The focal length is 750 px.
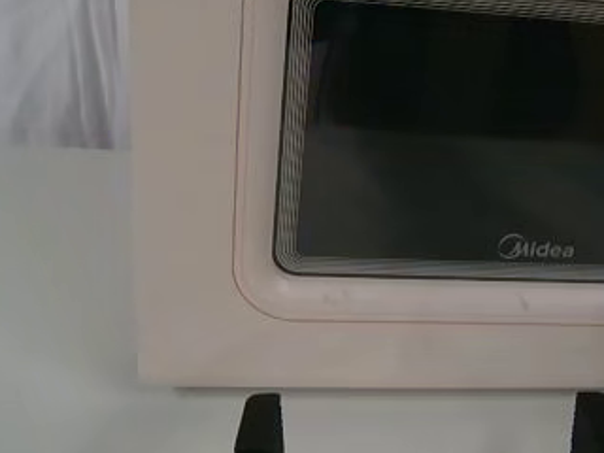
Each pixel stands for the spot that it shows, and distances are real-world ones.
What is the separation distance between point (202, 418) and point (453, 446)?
11.1 cm

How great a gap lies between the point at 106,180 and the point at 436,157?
30.8 cm

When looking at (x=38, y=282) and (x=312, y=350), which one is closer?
(x=312, y=350)

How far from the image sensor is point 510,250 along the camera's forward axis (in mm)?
314

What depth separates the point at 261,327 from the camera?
32.1 cm

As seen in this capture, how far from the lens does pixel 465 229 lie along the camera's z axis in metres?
0.307

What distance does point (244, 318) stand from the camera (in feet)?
1.043

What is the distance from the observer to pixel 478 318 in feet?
1.061

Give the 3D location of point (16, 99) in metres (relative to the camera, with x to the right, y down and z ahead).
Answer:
(-0.232, -0.105, 0.630)

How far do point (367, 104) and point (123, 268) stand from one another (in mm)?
218

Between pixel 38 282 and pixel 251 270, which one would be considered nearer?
pixel 251 270

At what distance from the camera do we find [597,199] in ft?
0.992

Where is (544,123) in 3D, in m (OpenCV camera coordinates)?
(0.095, -0.040, 0.282)

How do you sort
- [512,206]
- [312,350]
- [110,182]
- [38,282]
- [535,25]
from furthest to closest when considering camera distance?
[110,182] > [38,282] > [312,350] > [512,206] > [535,25]

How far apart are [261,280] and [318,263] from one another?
2.4cm

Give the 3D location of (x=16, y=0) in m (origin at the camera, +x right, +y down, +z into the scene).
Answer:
(-0.219, -0.174, 0.588)

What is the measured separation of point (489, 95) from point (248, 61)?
0.299 ft

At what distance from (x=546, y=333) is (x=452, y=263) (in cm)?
5.7

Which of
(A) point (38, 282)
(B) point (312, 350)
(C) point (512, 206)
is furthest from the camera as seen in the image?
(A) point (38, 282)

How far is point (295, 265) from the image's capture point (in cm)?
31.1

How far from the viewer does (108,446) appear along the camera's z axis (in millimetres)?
330

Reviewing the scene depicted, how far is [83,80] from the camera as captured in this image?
0.624 m

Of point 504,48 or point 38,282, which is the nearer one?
point 504,48
